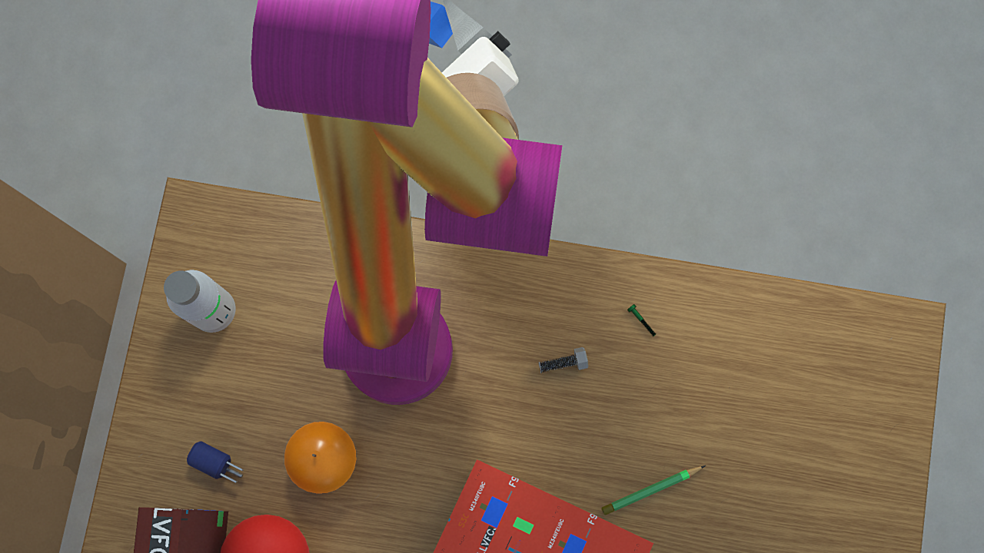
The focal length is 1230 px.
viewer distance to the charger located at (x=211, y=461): 118.6 centimeters
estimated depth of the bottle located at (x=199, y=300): 113.9 centimeters
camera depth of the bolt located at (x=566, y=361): 121.2 centimeters
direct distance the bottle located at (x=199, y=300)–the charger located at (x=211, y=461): 16.4 centimeters
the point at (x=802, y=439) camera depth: 120.7 centimeters
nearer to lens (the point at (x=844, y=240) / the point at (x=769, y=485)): the point at (x=769, y=485)
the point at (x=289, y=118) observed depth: 200.8 centimeters
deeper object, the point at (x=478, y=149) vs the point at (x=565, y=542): the point at (x=565, y=542)
